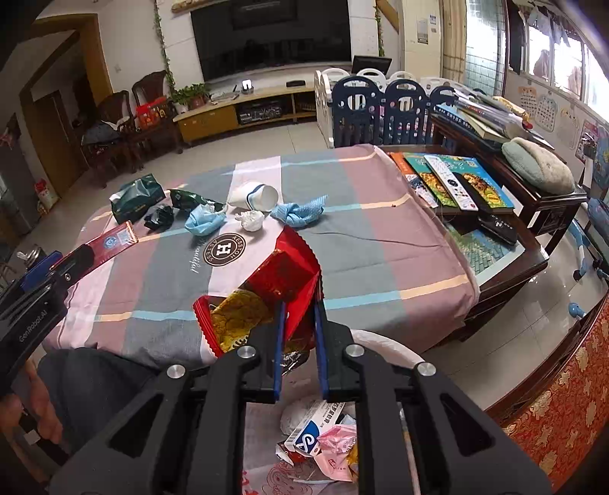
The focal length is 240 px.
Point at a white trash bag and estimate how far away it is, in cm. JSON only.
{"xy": [305, 438], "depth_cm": 26.8}
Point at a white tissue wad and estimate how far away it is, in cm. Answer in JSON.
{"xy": [249, 221], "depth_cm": 41.2}
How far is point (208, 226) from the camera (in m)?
0.428
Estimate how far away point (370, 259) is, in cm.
36.1
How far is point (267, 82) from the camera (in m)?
2.143
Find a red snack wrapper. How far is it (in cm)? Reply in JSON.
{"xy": [267, 293], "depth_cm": 11.7}
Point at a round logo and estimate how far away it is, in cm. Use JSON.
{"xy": [225, 249], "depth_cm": 41.1}
